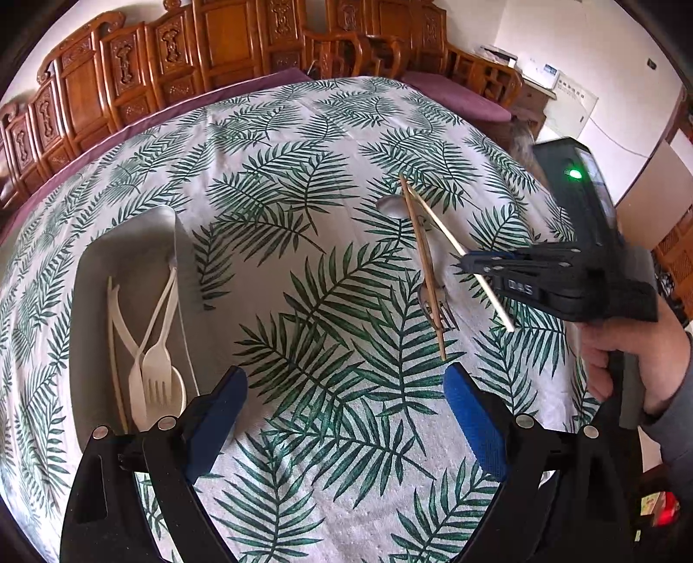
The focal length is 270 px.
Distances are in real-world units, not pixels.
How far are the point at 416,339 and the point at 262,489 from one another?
16.5cm

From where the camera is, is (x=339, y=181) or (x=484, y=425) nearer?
(x=484, y=425)

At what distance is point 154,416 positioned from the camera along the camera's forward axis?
135 millimetres

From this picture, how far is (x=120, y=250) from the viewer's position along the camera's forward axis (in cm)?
19.5

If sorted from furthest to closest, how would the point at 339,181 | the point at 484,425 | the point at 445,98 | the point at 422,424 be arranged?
1. the point at 445,98
2. the point at 339,181
3. the point at 422,424
4. the point at 484,425

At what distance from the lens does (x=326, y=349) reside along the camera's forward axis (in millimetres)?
198

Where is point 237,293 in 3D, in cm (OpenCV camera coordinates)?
(-9.3, -0.1, 21.5)

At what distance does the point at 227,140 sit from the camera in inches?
13.38

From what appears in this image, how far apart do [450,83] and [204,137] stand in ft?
4.007

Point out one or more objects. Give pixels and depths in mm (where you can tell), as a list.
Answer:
- pale chopstick [445, 231]: 255 mm
- grey tray [87, 303]
- palm-leaf tablecloth [312, 182]: 290 mm

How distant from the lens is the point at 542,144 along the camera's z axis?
0.332 ft

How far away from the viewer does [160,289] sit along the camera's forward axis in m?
0.207

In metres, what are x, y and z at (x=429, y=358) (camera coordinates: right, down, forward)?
(0.065, 0.050, 0.199)

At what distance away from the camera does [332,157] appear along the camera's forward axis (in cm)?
31.8

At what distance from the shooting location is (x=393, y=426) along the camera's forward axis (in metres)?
0.172

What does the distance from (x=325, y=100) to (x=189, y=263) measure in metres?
0.441

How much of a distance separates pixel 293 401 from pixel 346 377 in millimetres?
43

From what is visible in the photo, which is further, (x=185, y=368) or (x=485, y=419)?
(x=185, y=368)
